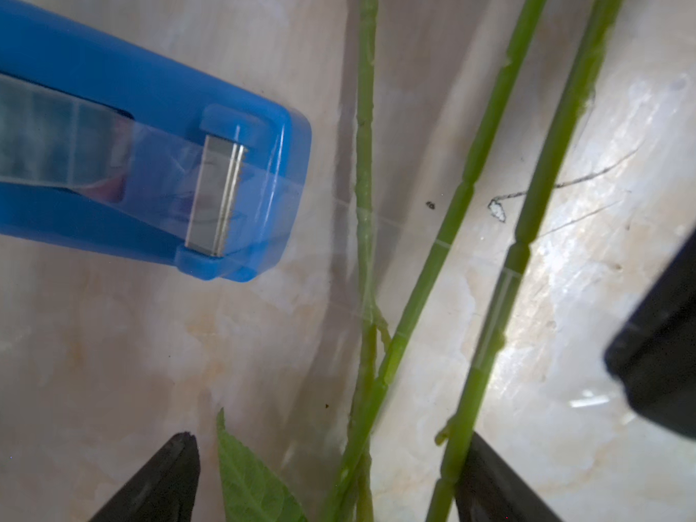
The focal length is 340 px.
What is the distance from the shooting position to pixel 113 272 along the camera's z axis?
12.8cm

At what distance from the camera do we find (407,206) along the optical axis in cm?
11.7

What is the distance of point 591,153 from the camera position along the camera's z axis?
112 mm

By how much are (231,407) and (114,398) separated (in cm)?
5.3

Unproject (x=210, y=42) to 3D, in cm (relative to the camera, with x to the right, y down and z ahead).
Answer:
(-4.5, -6.7, 10.9)

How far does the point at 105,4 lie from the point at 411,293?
5.45 inches

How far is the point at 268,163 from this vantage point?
0.289 ft

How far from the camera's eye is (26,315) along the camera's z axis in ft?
0.439

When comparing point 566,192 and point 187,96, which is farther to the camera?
point 566,192

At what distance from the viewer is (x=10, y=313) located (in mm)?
134

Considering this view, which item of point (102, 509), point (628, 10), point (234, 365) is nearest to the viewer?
point (102, 509)

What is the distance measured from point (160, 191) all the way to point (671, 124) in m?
0.147

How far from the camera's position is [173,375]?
0.136 meters

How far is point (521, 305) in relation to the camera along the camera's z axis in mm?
123

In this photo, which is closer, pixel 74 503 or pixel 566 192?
pixel 566 192

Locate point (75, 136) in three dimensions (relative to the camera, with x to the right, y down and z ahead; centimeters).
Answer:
(-6.4, -2.7, 7.5)

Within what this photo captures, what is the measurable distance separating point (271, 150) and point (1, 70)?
0.205ft

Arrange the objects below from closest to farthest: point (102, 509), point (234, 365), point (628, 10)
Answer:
point (102, 509) → point (628, 10) → point (234, 365)

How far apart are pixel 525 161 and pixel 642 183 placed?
0.035 metres

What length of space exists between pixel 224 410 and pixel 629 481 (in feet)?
0.504

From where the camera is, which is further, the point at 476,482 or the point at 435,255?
the point at 435,255

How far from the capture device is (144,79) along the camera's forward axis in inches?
3.20

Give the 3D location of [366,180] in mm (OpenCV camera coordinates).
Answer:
(6, -25, 116)
